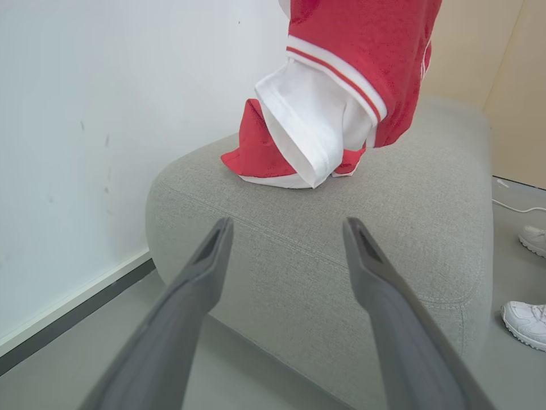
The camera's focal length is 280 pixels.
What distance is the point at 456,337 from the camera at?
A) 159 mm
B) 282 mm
B
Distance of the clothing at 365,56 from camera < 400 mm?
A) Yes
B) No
A
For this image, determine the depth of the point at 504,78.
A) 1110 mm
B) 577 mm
A
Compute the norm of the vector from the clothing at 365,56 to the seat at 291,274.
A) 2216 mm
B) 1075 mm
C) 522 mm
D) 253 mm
D
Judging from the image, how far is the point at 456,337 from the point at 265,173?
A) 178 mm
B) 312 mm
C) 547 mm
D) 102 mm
B
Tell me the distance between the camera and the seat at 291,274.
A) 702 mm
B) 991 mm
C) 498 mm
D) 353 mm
D
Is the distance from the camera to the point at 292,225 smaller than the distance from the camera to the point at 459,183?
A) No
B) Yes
B
